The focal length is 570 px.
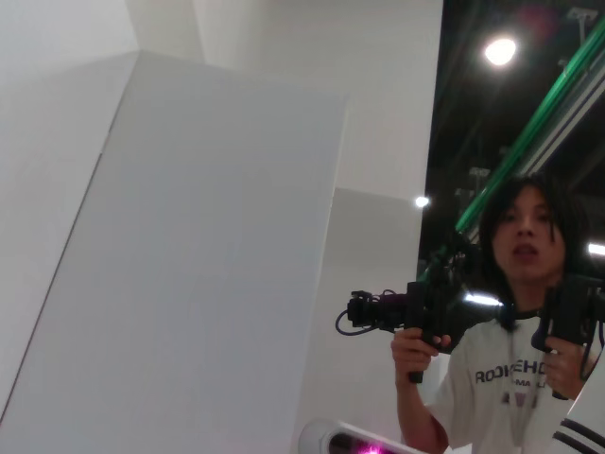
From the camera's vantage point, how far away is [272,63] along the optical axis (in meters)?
2.31

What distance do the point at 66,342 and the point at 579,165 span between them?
12.576 feet

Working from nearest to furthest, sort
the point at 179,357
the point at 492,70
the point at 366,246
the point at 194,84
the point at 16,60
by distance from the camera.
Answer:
the point at 16,60, the point at 179,357, the point at 194,84, the point at 366,246, the point at 492,70

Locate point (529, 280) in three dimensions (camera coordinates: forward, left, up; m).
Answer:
(1.161, -0.468, -0.102)

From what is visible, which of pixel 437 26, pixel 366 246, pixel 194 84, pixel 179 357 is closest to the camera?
pixel 179 357

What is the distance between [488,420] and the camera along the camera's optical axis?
1109 mm

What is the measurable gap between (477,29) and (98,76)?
11.825 feet

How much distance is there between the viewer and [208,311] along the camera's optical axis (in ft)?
2.83

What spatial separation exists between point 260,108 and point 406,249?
112.4 cm

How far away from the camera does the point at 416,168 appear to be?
2.16 m

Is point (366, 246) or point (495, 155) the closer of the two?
point (366, 246)

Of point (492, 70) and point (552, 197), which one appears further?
point (492, 70)

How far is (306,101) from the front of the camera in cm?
104.3

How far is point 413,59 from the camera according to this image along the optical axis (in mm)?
2397

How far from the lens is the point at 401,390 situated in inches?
40.85

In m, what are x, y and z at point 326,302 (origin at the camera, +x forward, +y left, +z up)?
(1.923, -0.102, -0.243)

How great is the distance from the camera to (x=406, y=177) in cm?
214.5

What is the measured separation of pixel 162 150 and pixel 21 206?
11.06 inches

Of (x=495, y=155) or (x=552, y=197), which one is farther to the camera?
(x=495, y=155)

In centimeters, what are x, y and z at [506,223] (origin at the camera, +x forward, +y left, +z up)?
(119.1, -43.2, 1.2)

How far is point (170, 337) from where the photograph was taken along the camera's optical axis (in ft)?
2.76

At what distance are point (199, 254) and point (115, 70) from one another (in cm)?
34.3

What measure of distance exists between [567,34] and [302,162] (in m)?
3.28
